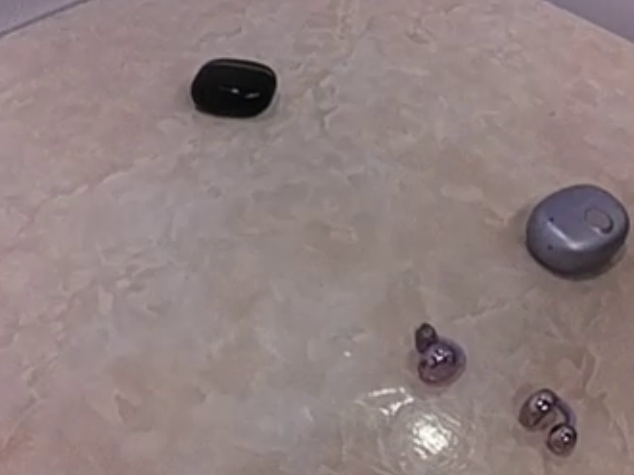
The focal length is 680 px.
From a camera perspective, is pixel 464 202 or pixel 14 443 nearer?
pixel 14 443

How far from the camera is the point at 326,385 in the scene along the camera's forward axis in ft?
0.957

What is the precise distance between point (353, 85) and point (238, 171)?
0.401 feet

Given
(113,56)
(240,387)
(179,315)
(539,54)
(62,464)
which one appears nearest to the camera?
(62,464)

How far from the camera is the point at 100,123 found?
1.378 feet

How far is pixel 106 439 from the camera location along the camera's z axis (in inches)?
10.50

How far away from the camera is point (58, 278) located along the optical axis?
32.7 centimetres

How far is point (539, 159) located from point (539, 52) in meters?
0.155

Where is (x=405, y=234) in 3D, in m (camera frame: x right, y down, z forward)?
(0.047, -0.002, 0.361)

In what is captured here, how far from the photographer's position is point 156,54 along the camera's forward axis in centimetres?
48.3

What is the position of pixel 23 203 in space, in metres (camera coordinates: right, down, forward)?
(-0.168, -0.019, 0.364)

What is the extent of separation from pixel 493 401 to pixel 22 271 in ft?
0.788

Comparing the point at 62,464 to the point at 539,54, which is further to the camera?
the point at 539,54

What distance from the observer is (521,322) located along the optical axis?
32.0 centimetres

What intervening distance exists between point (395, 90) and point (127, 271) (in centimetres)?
23.2

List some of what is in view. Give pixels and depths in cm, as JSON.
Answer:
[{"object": "shut black case", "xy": [232, 87], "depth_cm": 42.0}, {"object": "shut grey case", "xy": [577, 230], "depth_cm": 33.5}]

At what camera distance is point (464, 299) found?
331 millimetres

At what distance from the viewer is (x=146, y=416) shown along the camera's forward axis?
27.5 cm
